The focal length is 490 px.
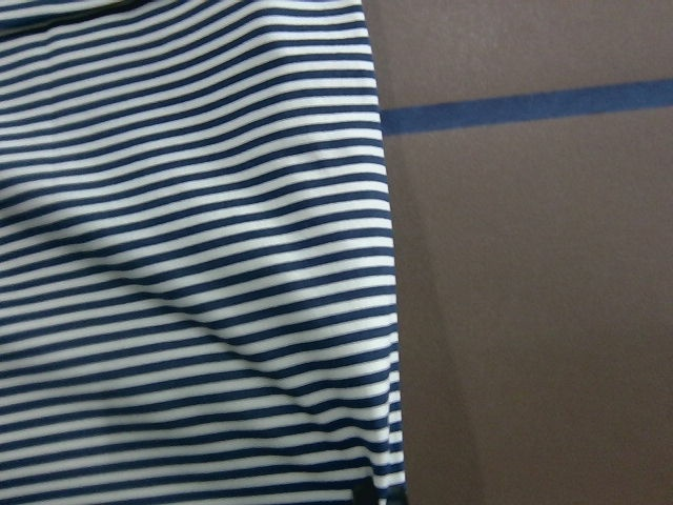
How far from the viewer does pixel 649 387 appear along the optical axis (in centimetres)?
15.7

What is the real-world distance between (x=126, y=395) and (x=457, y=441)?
4.34 inches

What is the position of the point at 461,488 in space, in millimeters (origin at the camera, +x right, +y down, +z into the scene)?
(40, 77, 158)

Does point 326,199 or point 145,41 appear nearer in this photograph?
point 326,199

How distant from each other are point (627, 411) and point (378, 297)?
0.090 m

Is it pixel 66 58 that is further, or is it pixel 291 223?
pixel 66 58

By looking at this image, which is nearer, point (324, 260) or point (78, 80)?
point (324, 260)

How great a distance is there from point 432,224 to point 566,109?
0.062 metres

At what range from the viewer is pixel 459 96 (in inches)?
6.86

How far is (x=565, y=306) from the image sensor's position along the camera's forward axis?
0.163 metres

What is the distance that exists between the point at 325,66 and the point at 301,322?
0.089 meters

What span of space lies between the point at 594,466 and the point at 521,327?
0.049 m

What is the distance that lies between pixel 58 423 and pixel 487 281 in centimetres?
15.3

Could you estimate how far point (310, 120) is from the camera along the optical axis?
164mm

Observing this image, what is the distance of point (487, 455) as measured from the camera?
0.159 meters

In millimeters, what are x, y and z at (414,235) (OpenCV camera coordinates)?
(27, -6, 170)

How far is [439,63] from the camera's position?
0.176 meters

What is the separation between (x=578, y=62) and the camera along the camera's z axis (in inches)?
6.76

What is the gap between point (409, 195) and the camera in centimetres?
17.2

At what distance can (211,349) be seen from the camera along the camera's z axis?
16.0 centimetres

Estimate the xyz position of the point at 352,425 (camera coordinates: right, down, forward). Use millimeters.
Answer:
(5, 54, 150)
